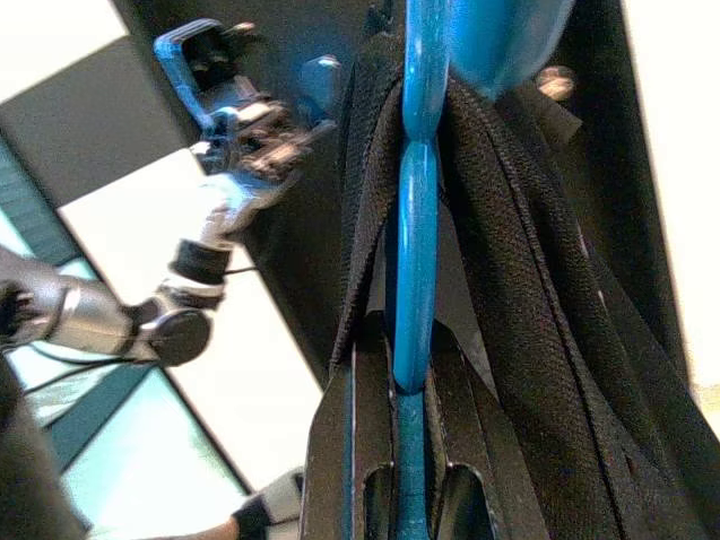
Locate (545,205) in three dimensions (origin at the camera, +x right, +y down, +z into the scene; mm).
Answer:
(35, -12, 86)

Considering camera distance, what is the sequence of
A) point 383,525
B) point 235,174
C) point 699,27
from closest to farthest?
1. point 383,525
2. point 235,174
3. point 699,27

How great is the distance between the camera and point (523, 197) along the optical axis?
8.4cm

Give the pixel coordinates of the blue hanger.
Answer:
(413,215)

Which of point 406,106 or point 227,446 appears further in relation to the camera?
point 227,446

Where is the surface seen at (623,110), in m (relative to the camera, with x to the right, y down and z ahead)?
(0.491, -0.299, 0.847)

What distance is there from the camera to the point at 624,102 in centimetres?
83.7

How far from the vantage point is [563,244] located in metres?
0.086

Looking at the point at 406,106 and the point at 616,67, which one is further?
the point at 616,67

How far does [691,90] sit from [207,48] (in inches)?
33.95

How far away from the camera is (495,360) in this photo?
0.290 feet

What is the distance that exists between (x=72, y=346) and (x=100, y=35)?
2.340ft

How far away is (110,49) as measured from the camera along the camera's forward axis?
839 millimetres

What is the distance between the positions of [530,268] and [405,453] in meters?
0.039

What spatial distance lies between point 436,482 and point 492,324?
0.105 ft

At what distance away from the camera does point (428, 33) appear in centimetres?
6.9

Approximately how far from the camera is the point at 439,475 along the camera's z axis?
67 millimetres

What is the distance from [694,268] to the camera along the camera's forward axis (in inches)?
35.74
